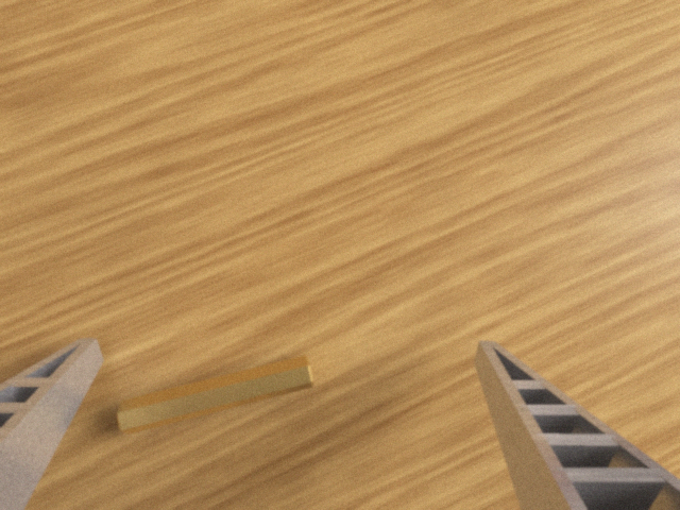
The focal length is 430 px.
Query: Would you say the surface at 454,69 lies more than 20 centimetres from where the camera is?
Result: No.
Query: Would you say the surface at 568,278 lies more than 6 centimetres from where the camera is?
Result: Yes.
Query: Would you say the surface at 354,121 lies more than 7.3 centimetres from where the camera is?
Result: Yes.
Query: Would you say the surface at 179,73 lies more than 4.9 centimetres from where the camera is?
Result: Yes.
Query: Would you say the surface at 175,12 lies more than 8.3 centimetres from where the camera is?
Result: Yes.
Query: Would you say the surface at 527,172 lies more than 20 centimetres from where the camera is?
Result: No.
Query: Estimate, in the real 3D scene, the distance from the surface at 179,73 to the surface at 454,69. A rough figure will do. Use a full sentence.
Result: Measured point to point, the surface at 179,73 and the surface at 454,69 are 7 centimetres apart.
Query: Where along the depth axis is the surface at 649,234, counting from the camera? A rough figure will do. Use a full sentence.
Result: In this image, the depth of the surface at 649,234 is roughly 12 centimetres.
